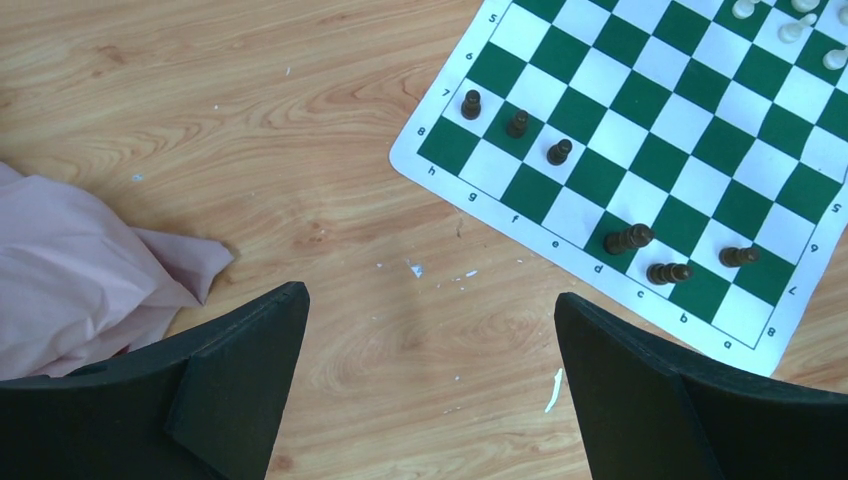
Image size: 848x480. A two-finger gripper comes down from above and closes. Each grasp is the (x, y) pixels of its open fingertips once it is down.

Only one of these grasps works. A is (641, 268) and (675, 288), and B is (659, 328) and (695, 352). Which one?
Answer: A

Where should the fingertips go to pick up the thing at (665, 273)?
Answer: [[658, 250], [664, 298]]

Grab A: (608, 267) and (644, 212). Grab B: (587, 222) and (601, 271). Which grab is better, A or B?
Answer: A

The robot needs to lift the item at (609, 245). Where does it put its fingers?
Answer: [[617, 214], [632, 263]]

